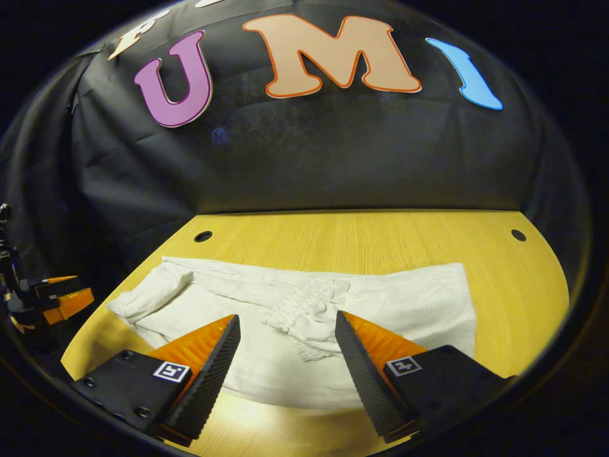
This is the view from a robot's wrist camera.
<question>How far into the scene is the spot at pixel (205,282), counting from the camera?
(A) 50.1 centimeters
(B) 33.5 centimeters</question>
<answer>B</answer>
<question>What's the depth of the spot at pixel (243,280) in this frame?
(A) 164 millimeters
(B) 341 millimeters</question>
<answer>B</answer>
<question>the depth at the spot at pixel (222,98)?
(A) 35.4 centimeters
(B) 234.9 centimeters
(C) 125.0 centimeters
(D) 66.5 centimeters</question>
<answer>A</answer>
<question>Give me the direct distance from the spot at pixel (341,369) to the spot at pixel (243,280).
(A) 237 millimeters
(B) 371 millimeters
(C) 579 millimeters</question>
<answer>A</answer>
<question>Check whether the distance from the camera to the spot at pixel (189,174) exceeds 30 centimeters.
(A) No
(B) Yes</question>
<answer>B</answer>
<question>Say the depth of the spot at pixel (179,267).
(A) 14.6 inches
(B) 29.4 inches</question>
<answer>A</answer>
